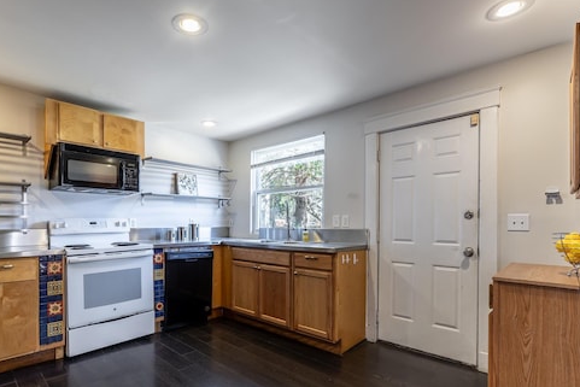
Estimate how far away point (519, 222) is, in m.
2.214
